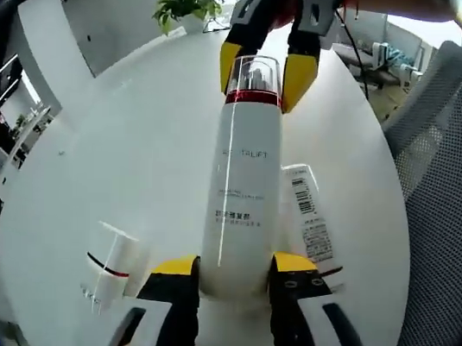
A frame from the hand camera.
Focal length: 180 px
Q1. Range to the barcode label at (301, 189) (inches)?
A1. 5.7in

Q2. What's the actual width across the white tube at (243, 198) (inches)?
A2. 1.5in

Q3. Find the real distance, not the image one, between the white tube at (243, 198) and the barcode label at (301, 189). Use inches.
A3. 2.9in

